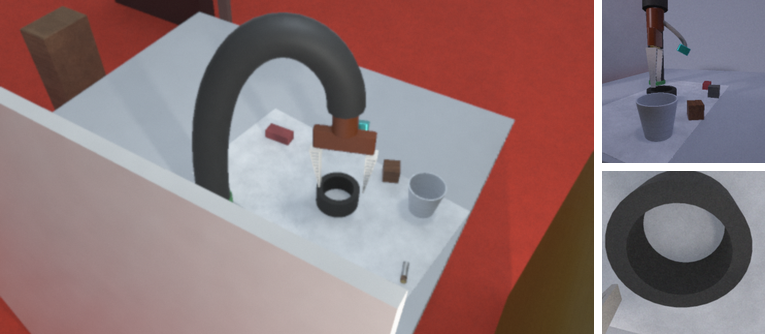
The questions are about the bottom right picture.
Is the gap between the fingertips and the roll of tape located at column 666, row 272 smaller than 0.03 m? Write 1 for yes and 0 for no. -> 0
